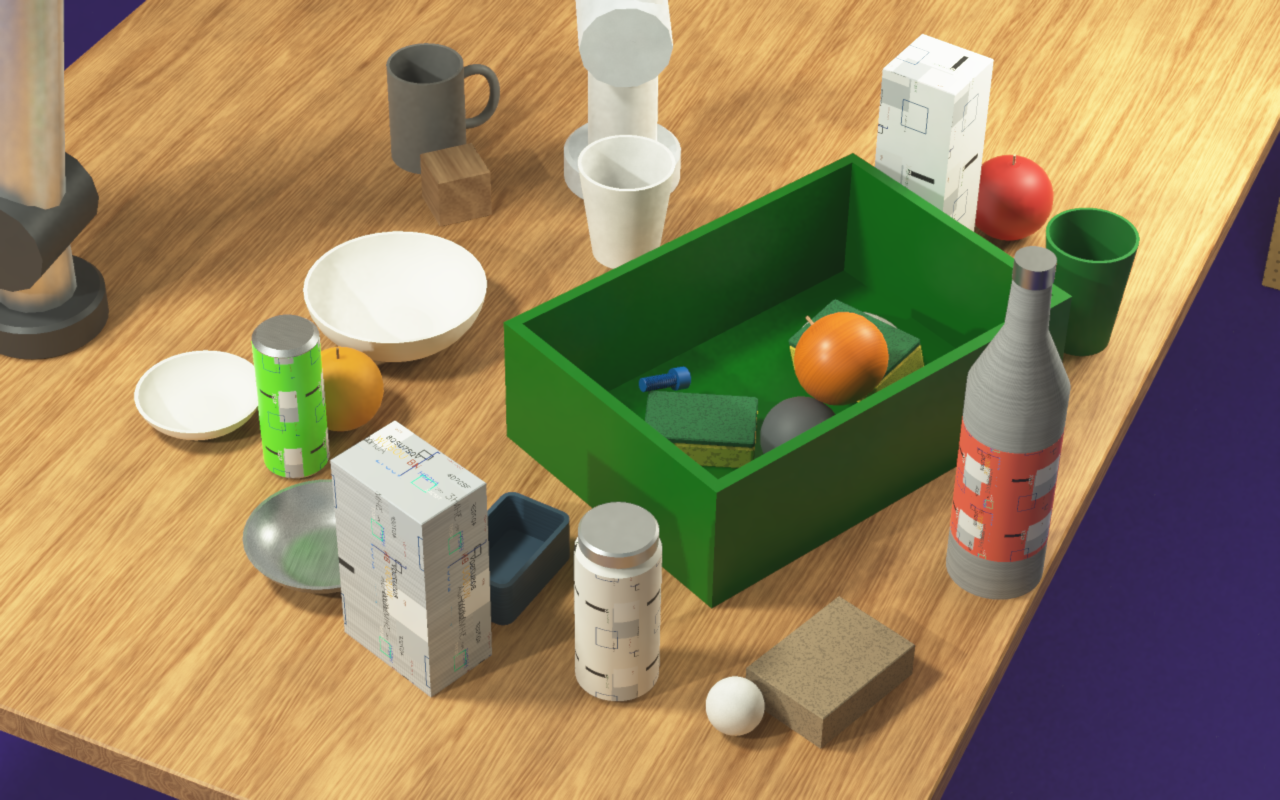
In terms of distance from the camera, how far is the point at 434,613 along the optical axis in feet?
6.337

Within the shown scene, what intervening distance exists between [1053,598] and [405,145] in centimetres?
104.1

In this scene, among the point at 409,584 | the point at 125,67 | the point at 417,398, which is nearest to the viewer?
the point at 409,584

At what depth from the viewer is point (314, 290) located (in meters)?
2.295

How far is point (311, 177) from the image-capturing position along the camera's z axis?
2.487 metres

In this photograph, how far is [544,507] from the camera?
2083 mm

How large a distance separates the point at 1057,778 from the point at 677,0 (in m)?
0.926

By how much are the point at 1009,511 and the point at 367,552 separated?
0.481 m

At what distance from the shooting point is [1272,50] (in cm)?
267.5

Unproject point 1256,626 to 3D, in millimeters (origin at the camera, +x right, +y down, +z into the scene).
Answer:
(706, 260, 3065)

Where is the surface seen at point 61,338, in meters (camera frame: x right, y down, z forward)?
(-0.490, -0.052, 2.266)

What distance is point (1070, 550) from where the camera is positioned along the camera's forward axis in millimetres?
3158

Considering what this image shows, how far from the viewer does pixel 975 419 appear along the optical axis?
1974 mm

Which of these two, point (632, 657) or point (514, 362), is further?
point (514, 362)

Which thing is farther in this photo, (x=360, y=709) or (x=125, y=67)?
(x=125, y=67)

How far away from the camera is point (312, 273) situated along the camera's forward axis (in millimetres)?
2294

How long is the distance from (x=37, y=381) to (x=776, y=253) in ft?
2.090
